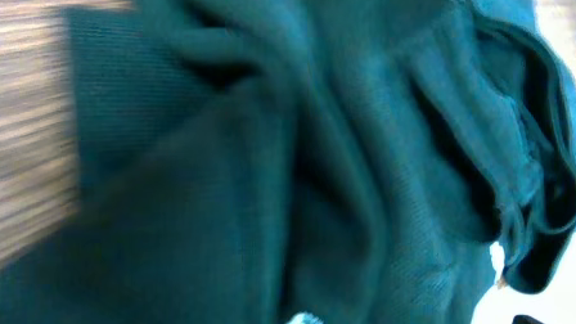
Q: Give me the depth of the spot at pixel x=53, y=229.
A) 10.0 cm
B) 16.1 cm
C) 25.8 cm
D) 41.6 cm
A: A
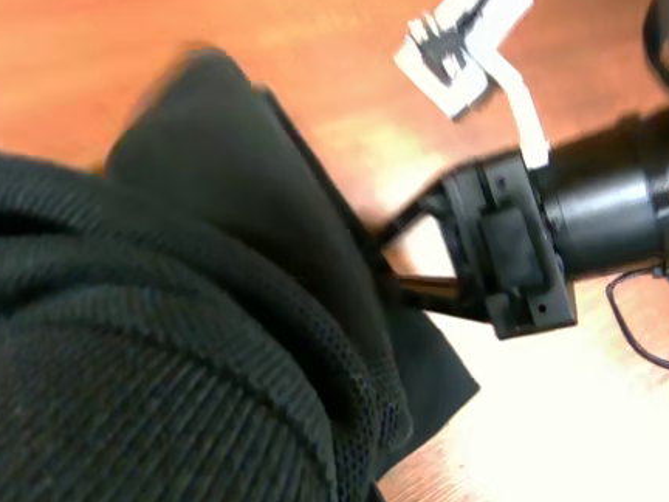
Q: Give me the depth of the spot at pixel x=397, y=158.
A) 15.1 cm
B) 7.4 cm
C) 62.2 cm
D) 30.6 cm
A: D
